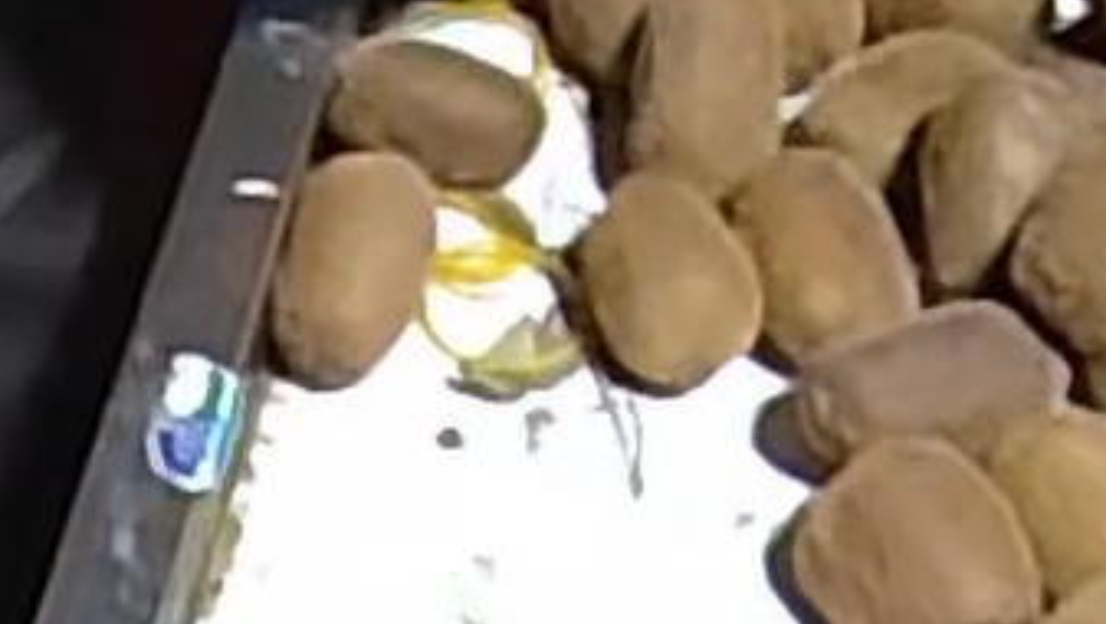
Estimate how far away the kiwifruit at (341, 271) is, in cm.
64.8
